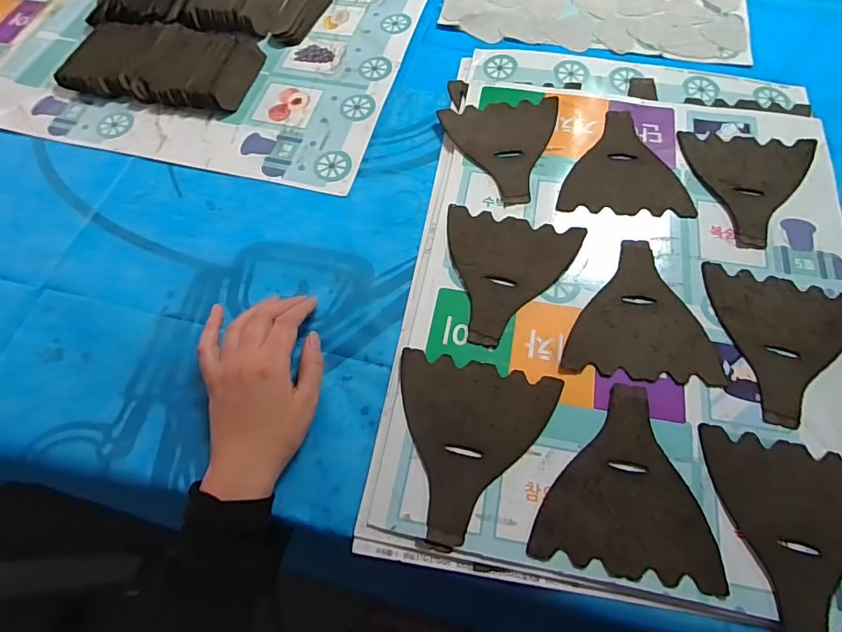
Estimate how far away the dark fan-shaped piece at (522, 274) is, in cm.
43.9
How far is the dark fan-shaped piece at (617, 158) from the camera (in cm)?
49.9
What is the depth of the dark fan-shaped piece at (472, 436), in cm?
37.1
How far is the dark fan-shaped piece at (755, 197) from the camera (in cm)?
48.2
